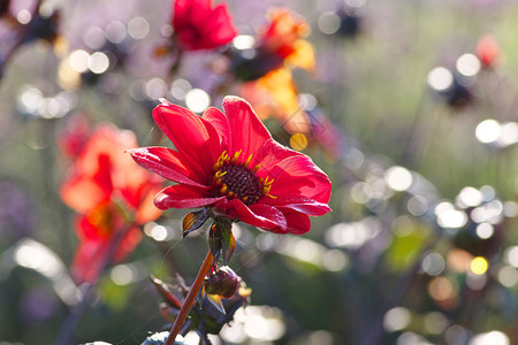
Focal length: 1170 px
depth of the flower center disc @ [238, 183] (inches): 19.8
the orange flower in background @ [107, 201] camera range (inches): 31.3
